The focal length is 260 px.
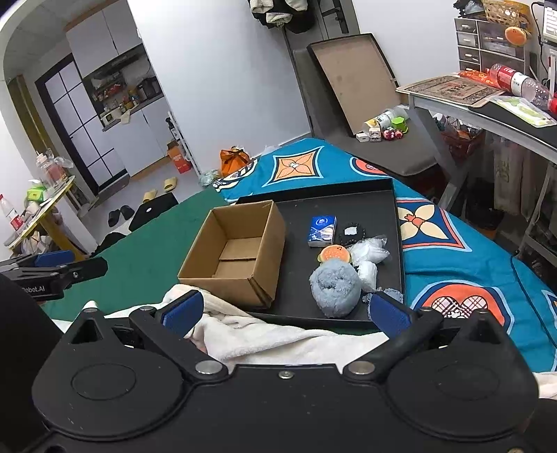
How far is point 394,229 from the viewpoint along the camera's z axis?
1.573ft

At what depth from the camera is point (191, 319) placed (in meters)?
0.109

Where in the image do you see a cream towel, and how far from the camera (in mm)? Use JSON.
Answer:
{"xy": [265, 335], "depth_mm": 356}

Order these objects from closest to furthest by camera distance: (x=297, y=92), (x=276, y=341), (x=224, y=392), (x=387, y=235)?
(x=224, y=392), (x=276, y=341), (x=387, y=235), (x=297, y=92)

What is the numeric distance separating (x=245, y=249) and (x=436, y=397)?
1.717ft

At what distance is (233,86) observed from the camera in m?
1.484

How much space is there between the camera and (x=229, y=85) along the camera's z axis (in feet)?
4.833

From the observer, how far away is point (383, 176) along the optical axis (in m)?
0.603

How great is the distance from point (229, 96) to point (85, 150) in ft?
7.502

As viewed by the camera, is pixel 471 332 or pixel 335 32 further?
pixel 335 32

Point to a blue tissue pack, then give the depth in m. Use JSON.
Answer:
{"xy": [322, 230], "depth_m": 0.511}

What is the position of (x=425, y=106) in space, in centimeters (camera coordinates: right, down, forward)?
(27.9, -24.6, 42.4)

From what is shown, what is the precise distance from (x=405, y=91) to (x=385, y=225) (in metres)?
0.285

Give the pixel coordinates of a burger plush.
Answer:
[334,254]

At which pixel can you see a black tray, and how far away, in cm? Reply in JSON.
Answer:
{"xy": [383, 202], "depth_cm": 53.7}

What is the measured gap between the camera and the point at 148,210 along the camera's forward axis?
136.9cm

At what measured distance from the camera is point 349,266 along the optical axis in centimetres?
37.9

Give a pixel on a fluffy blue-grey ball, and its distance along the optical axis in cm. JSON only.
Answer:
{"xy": [334, 288], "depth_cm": 37.0}

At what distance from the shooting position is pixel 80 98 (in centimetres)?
203.2

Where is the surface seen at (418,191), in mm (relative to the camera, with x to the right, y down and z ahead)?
(403, -116, 712)

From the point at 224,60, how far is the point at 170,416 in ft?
5.780

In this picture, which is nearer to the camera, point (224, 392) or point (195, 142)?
point (224, 392)

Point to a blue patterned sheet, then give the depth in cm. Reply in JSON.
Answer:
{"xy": [453, 237], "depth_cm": 41.7}
